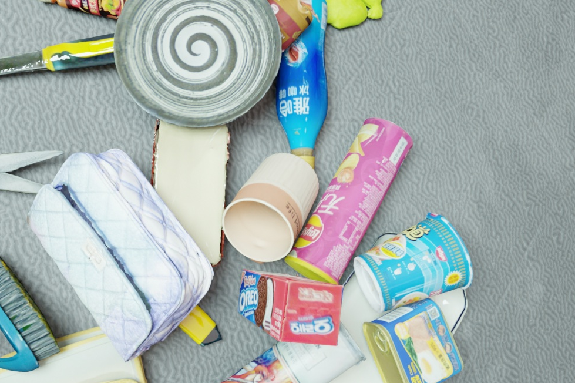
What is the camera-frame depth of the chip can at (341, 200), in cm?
66.7
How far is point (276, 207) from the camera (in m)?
0.581
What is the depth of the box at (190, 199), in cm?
61.2
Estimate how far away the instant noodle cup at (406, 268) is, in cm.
63.3
